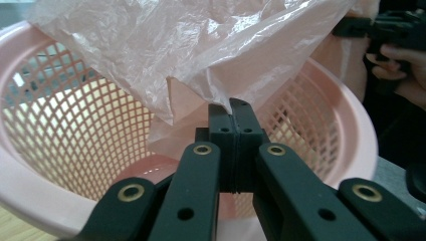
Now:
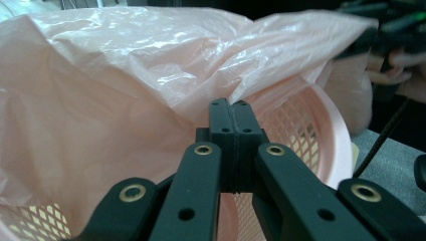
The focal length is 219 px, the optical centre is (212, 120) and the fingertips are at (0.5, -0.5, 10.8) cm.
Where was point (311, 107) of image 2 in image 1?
[321, 87]
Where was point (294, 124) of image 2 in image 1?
[303, 105]
